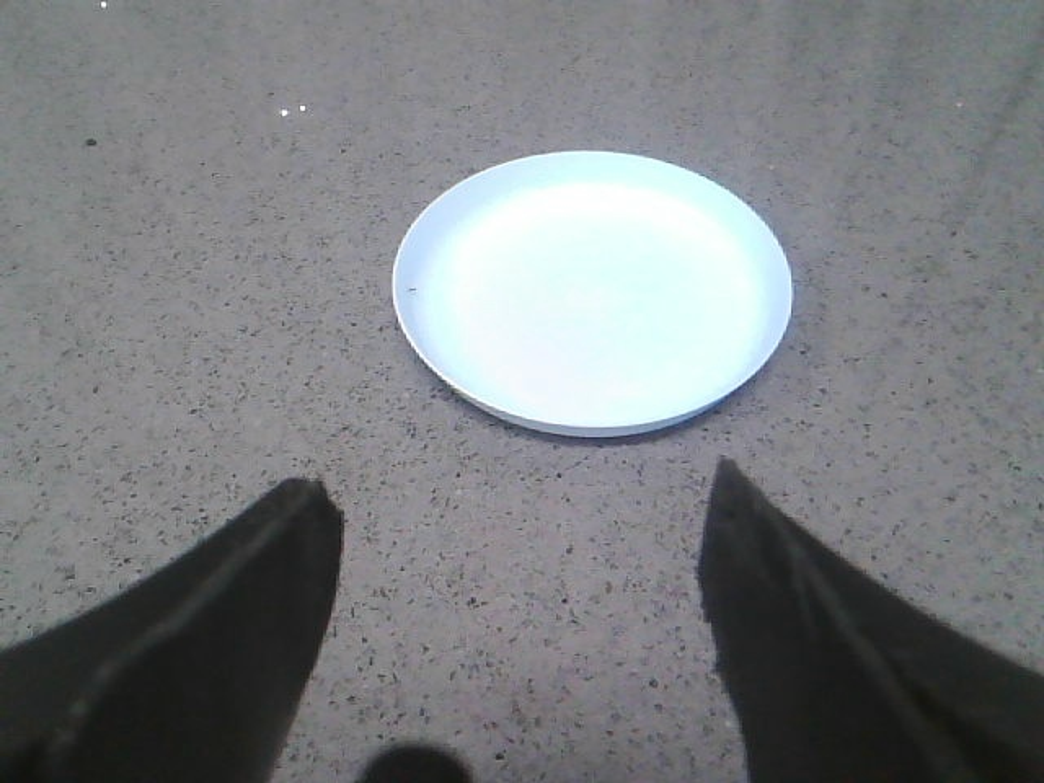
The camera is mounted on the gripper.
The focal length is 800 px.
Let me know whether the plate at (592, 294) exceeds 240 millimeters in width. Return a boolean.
false
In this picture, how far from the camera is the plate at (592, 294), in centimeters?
The plate at (592, 294) sits about 39.0 centimeters away.
